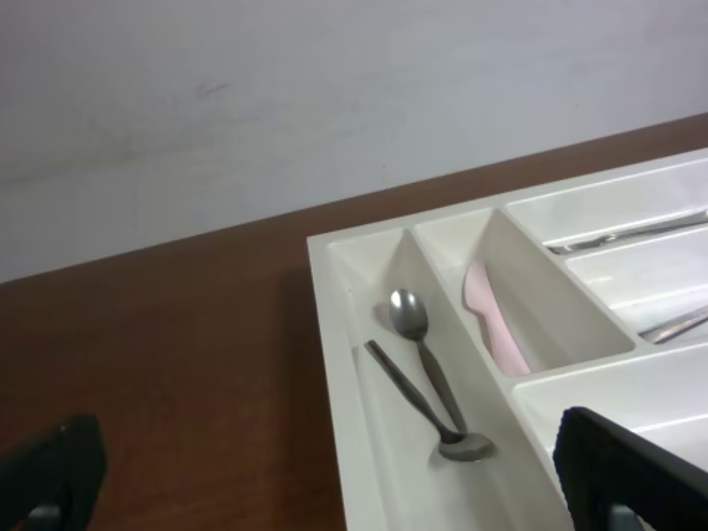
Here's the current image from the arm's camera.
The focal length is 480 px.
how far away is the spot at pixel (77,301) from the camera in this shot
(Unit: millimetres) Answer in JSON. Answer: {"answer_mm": 528}
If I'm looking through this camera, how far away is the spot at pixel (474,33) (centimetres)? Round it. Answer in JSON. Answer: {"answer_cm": 57}
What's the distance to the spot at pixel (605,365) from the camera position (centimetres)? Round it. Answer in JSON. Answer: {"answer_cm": 26}
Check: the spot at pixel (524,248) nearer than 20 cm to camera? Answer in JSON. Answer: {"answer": false}
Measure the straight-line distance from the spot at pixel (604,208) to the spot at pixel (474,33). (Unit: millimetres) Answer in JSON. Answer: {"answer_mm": 269}
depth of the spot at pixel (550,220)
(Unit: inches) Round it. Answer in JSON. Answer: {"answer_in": 18}
